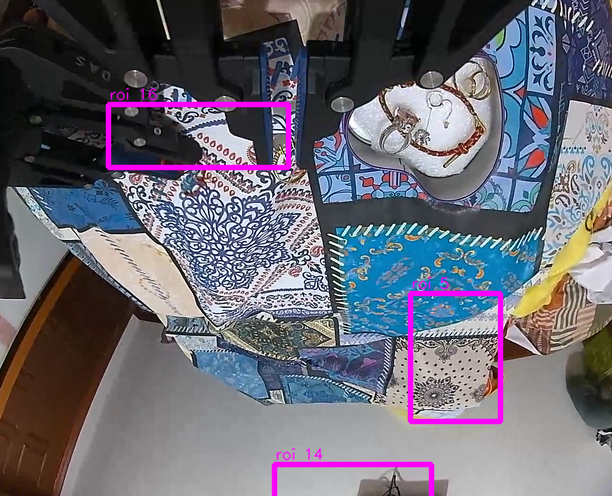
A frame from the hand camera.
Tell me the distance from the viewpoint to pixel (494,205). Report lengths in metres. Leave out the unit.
0.197
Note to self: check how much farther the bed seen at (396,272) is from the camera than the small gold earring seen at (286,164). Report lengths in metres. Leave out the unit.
0.107
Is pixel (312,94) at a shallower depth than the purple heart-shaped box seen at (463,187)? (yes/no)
yes
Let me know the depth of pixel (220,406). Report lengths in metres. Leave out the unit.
1.453
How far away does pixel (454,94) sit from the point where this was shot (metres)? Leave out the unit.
0.130
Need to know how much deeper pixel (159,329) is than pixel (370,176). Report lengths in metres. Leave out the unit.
1.783
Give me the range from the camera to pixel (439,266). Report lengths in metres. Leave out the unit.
0.269
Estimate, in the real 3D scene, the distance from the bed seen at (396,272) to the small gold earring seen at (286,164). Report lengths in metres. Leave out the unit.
0.169
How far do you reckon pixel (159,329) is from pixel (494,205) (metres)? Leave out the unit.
2.310
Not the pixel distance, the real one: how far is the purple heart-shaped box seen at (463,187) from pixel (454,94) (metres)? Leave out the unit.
0.063
